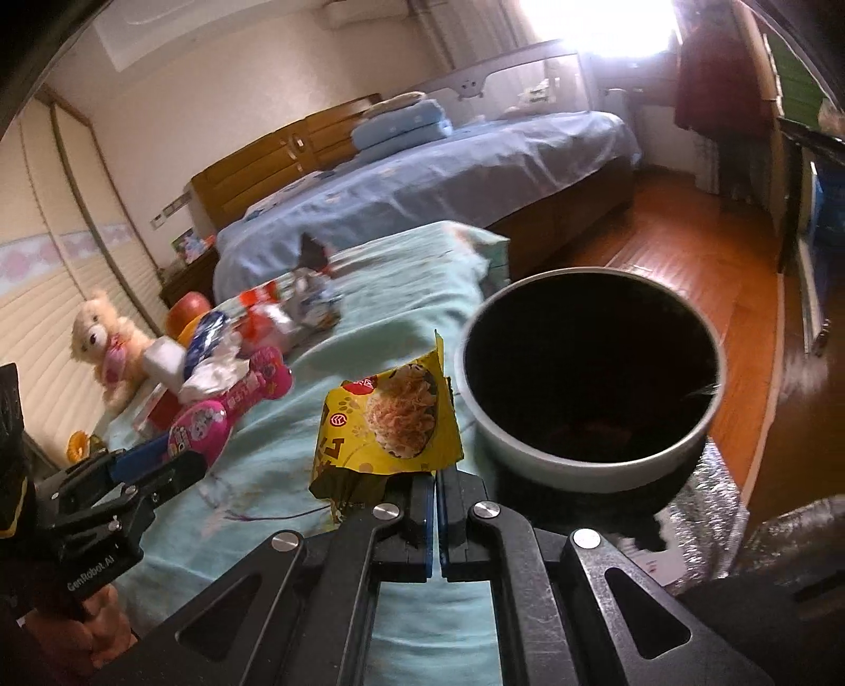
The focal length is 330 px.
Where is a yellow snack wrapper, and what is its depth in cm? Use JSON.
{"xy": [388, 422], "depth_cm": 10.3}
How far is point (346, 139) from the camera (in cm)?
211.3
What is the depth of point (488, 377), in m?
0.26
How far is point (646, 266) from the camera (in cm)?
93.4
